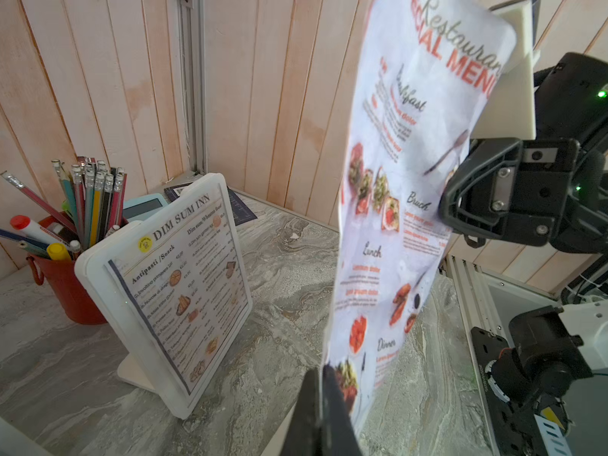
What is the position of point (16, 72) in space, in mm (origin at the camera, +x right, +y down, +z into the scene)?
(-369, -188, 357)

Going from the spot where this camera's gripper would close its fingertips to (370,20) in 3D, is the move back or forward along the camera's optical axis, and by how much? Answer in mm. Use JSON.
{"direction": "back", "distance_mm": 17}

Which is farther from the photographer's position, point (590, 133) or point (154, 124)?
point (154, 124)

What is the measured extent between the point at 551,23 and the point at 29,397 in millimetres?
865

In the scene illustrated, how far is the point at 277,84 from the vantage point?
1.914 feet

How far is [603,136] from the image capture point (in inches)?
7.50

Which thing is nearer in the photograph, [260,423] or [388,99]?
[388,99]

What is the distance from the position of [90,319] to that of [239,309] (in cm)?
19.0

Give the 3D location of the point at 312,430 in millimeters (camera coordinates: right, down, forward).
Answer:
(3, 49, 65)

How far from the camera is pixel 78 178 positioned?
29.6 cm

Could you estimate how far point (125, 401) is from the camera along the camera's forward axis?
302mm

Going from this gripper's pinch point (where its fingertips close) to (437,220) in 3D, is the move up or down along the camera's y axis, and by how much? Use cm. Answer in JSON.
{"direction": "up", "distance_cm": 5.6}

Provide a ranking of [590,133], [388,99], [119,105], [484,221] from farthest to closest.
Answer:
1. [119,105]
2. [590,133]
3. [484,221]
4. [388,99]

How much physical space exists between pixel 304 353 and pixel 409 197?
0.323 meters

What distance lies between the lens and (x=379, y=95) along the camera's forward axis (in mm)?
92

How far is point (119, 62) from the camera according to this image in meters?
0.472

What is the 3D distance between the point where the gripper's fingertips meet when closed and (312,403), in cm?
2.1

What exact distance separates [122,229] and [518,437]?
21.54 inches

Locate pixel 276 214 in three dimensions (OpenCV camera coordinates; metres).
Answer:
(-0.066, -0.029, 0.629)

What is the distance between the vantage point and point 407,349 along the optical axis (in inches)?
16.60

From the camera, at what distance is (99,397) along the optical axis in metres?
0.301

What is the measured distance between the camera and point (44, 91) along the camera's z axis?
38.9 centimetres

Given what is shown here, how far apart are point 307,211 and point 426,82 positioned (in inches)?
24.32

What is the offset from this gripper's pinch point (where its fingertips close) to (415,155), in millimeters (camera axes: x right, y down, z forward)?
(49, -85, 29)

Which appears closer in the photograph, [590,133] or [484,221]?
[484,221]

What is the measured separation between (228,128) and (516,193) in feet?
2.098

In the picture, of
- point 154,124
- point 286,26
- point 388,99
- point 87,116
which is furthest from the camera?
point 154,124
